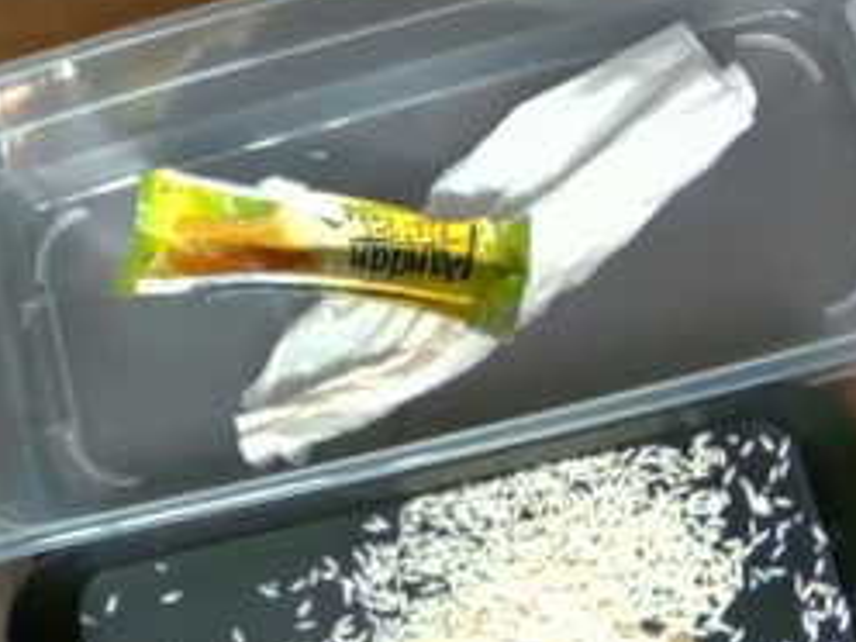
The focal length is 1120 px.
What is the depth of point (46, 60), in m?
0.31
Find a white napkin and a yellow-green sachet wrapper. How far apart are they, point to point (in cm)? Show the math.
White napkin: at (591, 153), depth ≈ 36.4 cm
Yellow-green sachet wrapper: at (226, 236), depth ≈ 37.1 cm
Difference across the image ≈ 12.2 cm
Depth difference = 37.1 - 36.4 = 0.7 cm
Total distance = √(difference across the image² + depth difference²) = √(12.2² + 0.7²) = 12.2 cm
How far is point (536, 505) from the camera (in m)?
0.37
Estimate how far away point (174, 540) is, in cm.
38.1
